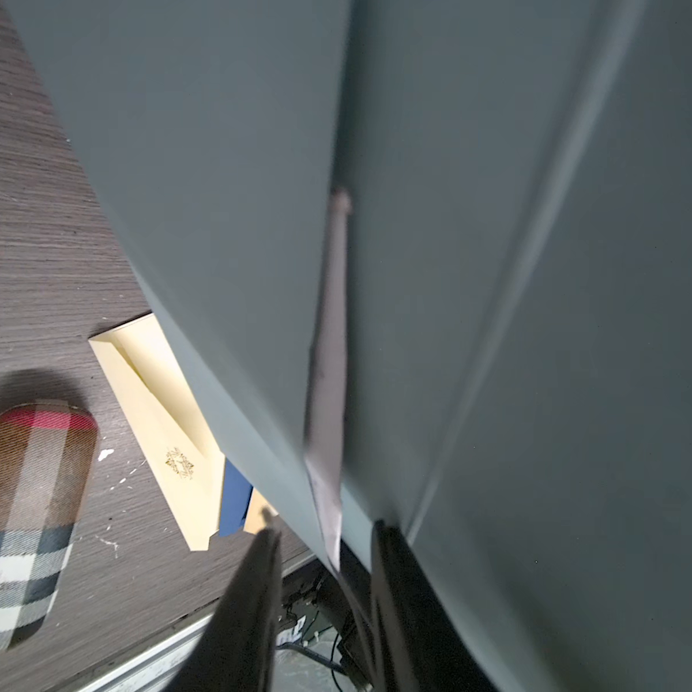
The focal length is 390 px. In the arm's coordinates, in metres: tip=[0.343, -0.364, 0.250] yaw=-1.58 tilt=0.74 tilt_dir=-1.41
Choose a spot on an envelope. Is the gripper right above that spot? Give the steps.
Envelope: pixel (133, 352)
Where the gripper would land: (92, 319)
Offset right in the picture ≈ 0.021 m
Offset up in the picture ≈ -0.027 m
Picture right, in the arm's axes = (cos(yaw), sin(yaw)) = (cos(-1.58), sin(-1.58)) = (-0.009, -1.000)
Picture up, in the arm's axes = (-sin(yaw), cos(yaw)) = (1.000, -0.009)
Move = offset right × picture right + offset up × picture up = 0.021 × (-0.009, -1.000) + (-0.027) × (1.000, -0.009) = (-0.027, -0.021) m
Goal = tip + move = (0.343, -0.364) + (-0.027, -0.021) = (0.316, -0.385) m
Distance to move = √((-0.027)² + (-0.021)²) = 0.034 m
Lined up (within 0.02 m)? 0.034 ≥ 0.02, so no
